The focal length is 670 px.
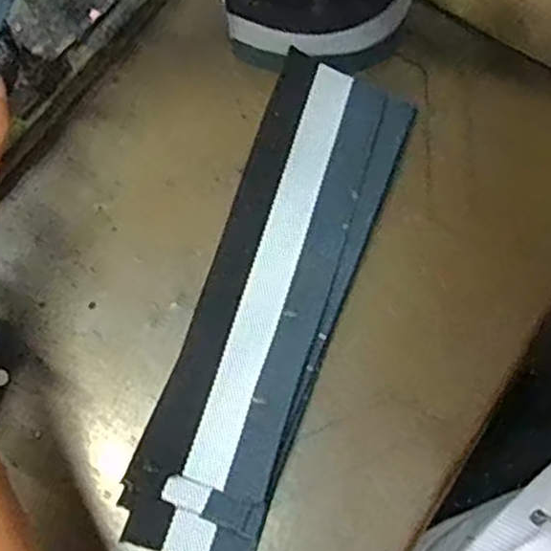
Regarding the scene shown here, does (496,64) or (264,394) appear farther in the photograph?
(496,64)

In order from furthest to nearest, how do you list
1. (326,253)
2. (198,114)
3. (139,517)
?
(198,114)
(326,253)
(139,517)

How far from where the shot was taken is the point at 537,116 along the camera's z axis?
0.456 meters

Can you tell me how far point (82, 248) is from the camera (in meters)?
0.432

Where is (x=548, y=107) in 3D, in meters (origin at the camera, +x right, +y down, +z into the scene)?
(0.185, -0.114, 0.457)

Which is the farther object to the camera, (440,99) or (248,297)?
(440,99)

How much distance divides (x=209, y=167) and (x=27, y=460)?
216mm

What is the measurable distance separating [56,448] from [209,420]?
94 mm

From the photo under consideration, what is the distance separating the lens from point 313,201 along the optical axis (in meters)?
0.430

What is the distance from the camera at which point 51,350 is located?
1.359 ft

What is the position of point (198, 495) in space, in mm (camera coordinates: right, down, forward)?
(-44, 124, 378)

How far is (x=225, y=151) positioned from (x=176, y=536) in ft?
0.803

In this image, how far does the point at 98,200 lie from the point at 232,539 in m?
0.230

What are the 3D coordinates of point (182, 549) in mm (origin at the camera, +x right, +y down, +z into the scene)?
(-52, 153, 373)

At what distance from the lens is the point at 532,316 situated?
1.395 ft

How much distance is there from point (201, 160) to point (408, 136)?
0.142 m

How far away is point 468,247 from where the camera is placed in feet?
1.440

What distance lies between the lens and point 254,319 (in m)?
0.406

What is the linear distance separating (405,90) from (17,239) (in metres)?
0.278

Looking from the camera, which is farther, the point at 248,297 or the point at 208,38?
the point at 208,38

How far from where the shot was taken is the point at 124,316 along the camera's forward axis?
0.420 metres

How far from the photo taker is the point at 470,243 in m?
0.440

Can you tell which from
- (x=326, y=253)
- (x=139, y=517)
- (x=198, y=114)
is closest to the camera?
(x=139, y=517)
